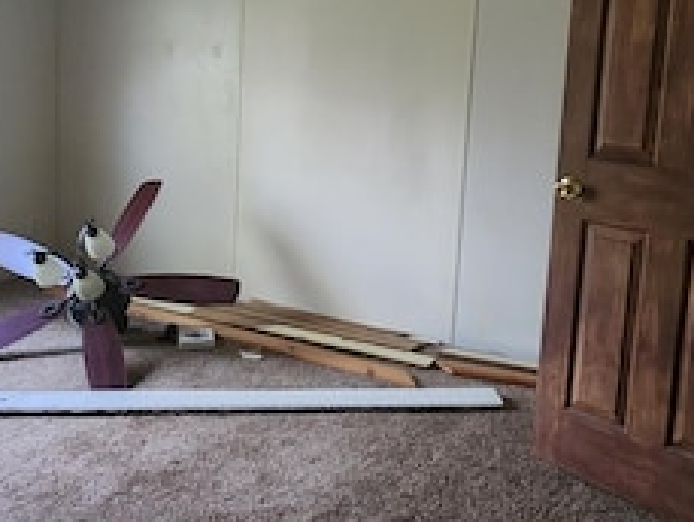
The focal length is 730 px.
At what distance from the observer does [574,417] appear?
2.34 m

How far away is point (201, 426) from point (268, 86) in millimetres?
1845

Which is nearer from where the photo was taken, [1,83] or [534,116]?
[534,116]

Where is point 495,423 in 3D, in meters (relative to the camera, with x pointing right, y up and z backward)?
(0.56, -0.59, -2.75)

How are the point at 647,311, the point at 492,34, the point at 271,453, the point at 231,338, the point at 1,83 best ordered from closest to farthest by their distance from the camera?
the point at 647,311 < the point at 271,453 < the point at 492,34 < the point at 231,338 < the point at 1,83

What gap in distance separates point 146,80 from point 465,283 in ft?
7.58

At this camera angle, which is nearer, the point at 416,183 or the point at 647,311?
the point at 647,311

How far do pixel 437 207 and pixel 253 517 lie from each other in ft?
5.38

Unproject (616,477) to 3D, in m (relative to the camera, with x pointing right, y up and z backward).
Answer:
(0.83, -0.65, -2.24)

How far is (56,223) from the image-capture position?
4.91 m

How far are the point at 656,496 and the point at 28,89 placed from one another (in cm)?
414

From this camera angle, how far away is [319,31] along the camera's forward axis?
11.6 feet

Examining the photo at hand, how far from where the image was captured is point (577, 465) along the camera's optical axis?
2358 millimetres

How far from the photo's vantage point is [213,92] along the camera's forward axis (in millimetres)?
4029

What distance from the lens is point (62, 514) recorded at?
86.5 inches

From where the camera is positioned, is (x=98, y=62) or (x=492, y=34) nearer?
(x=492, y=34)

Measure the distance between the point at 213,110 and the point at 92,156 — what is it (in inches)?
42.6

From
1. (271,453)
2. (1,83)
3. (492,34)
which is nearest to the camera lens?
(271,453)

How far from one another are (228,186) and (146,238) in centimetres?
72

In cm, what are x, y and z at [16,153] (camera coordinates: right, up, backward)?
(-203, 69, -460)

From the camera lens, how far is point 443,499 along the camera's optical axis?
2270 millimetres

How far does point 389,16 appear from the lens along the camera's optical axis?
3.30 meters

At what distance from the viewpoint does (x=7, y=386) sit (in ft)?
10.1
